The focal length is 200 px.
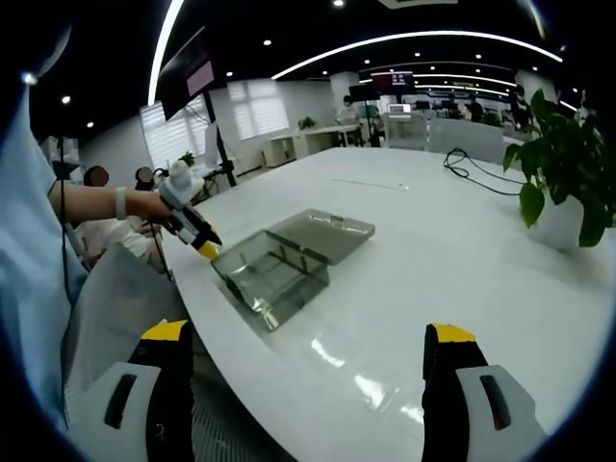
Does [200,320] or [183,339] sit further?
[200,320]

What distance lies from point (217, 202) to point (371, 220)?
24.21 inches

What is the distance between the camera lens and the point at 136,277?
0.851 feet

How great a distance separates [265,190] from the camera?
0.739 m

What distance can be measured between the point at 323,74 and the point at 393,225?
6.540m

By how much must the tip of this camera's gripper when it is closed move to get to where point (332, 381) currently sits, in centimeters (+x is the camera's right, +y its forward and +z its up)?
(1.9, 3.7, -8.3)

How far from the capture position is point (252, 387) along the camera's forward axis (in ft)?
0.544

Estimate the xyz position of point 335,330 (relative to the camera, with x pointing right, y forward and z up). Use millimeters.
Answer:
(31, 216, -110)

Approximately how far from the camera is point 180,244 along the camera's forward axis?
1.630 ft

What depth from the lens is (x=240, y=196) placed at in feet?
2.436

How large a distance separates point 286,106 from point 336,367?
601.5 centimetres

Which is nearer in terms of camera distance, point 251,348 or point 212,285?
point 251,348

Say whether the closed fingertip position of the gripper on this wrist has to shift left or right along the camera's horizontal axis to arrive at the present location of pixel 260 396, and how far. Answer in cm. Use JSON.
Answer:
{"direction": "left", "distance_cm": 5.4}

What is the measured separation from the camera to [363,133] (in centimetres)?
374.5

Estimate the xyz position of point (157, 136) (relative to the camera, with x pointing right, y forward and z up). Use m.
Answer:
(-3.378, 3.203, 2.209)

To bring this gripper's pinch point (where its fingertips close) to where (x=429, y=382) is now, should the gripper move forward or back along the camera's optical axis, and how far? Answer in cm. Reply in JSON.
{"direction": "back", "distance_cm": 6.8}

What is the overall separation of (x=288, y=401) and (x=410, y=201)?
18.38 inches

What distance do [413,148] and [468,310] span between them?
2004 mm

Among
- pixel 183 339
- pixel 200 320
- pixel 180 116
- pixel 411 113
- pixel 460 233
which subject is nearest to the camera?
pixel 183 339

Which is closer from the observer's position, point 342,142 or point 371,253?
point 371,253

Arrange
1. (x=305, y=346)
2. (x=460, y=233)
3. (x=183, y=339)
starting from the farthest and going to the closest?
(x=460, y=233) → (x=305, y=346) → (x=183, y=339)

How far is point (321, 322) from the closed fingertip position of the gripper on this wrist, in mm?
113

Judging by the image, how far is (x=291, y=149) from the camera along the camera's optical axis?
466.8 centimetres

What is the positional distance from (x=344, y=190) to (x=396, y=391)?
0.527 m

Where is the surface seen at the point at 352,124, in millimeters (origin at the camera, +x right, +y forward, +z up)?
(914, 3719, 2296)

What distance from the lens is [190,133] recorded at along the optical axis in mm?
3666

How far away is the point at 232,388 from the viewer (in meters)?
0.164
